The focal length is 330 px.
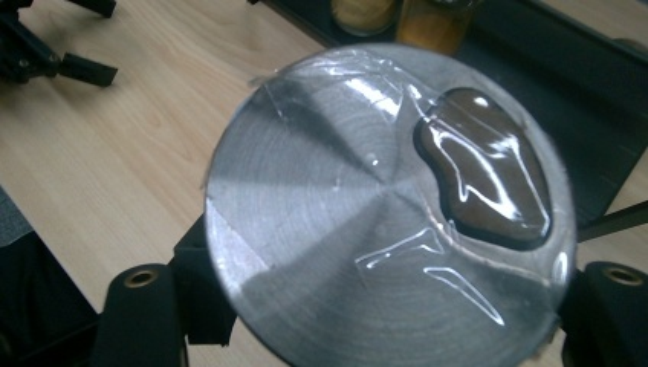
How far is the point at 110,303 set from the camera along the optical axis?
0.062m

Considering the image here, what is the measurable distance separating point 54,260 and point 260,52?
0.889 feet

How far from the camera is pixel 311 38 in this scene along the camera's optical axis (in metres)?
0.340

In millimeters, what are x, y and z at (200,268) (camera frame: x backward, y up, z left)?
(-74, -19, 27)

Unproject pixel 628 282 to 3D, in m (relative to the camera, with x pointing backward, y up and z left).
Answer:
(-0.067, -0.020, -0.062)

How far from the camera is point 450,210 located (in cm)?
7.3

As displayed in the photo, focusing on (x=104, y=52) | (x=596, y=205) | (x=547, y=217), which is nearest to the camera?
(x=547, y=217)

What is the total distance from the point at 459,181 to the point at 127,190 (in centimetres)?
27.5

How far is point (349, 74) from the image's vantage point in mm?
81

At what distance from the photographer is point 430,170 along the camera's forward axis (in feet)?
0.247

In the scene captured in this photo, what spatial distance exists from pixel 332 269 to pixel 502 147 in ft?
0.155

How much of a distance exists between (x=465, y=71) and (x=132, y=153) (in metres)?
0.284

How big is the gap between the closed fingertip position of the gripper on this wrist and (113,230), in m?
0.229

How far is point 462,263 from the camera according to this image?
70mm

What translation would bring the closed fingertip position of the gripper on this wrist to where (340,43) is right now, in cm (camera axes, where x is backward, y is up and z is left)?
(-21.1, 14.6, -0.8)

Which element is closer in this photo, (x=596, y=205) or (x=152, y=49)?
(x=596, y=205)

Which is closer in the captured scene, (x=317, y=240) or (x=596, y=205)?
(x=317, y=240)

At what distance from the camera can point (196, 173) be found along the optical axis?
280 mm

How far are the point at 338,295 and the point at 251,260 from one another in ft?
0.064

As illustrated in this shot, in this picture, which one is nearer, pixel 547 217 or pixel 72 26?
pixel 547 217

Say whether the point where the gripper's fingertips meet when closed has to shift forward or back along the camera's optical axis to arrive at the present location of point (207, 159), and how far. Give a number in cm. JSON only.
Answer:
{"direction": "forward", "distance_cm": 17.2}

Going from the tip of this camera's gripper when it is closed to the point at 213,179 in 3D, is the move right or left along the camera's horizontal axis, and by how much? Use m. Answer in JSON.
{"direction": "left", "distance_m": 0.034}

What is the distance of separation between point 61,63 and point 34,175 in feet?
0.313

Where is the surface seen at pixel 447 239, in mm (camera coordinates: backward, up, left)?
(-71, -12, -27)

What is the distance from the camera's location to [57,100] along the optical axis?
0.991 feet

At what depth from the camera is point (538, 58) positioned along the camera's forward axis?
33.2cm

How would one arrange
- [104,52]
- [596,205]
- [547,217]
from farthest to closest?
[104,52] > [596,205] > [547,217]
